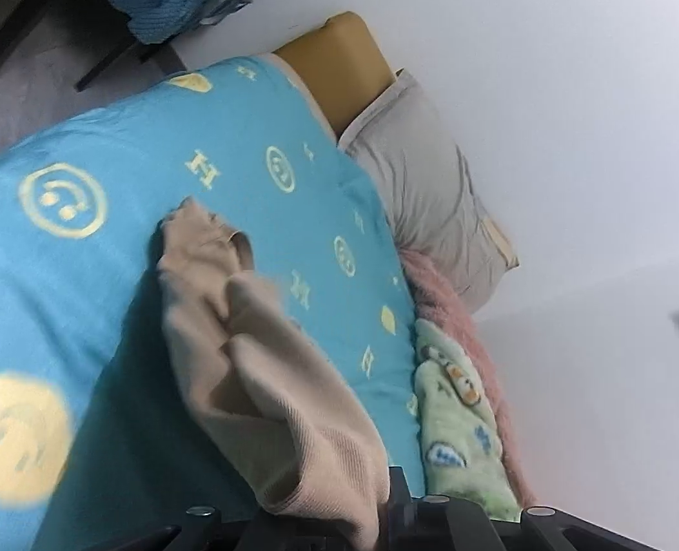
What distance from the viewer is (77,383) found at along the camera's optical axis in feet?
0.856

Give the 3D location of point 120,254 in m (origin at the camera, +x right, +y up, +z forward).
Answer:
(-0.170, 0.022, 0.350)

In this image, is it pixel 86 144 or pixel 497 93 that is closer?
pixel 86 144

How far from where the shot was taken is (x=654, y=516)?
798mm

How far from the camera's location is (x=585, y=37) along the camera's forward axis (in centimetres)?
112.2

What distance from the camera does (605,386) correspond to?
3.821ft

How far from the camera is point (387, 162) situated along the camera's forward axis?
3.680 feet

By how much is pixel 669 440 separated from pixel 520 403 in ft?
1.502

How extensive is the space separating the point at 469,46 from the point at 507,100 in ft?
0.620

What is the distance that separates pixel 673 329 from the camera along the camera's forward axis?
117.2 cm

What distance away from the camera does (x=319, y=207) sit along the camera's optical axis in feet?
2.679

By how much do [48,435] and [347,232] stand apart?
0.724 metres

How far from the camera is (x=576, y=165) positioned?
52.07 inches

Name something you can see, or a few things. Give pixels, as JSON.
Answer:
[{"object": "crumpled tan ribbed-knit garment", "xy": [264, 378]}]

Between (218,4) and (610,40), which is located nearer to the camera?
(218,4)

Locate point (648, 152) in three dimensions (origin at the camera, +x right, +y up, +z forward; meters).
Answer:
(0.946, 0.434, 1.258)

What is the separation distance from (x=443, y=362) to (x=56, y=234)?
821 mm
